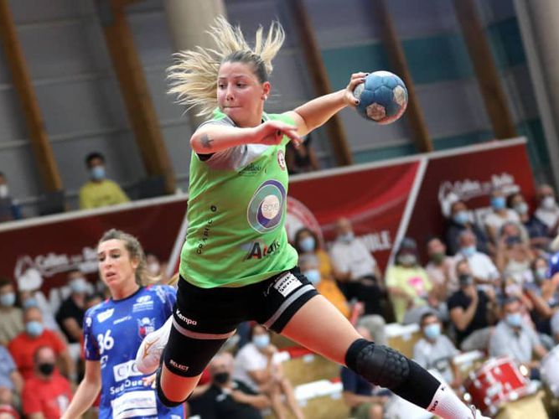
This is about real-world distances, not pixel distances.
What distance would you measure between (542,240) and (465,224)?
115 cm

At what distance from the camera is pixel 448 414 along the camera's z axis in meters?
4.46

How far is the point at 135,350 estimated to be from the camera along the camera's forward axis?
17.9 feet

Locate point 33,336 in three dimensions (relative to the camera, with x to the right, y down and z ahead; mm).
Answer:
(-2205, 1136, 9952)

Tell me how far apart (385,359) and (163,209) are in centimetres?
827

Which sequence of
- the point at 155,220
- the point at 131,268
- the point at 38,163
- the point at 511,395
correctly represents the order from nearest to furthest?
the point at 131,268 → the point at 511,395 → the point at 155,220 → the point at 38,163

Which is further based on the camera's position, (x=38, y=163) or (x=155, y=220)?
(x=38, y=163)

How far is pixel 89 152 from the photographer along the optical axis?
1526 cm

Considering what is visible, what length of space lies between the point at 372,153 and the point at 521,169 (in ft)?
9.10

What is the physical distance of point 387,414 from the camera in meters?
9.65

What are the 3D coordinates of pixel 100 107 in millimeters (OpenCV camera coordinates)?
(-2483, -1416, 15456)

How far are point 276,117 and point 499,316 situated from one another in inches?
304

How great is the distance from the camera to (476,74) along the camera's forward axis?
1899 centimetres

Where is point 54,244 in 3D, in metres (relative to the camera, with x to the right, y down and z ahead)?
(-2.40, 0.37, 11.81)

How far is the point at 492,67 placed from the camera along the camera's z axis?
61.7ft

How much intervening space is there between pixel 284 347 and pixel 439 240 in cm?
303

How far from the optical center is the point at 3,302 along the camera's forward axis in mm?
10496

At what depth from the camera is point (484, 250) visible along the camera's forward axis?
13.8 m

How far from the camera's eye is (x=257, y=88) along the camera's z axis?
453cm

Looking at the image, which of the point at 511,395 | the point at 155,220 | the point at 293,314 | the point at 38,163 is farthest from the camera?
the point at 38,163

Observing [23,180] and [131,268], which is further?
[23,180]

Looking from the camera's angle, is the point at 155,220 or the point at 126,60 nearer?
the point at 155,220

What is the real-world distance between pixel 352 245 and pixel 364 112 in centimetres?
851
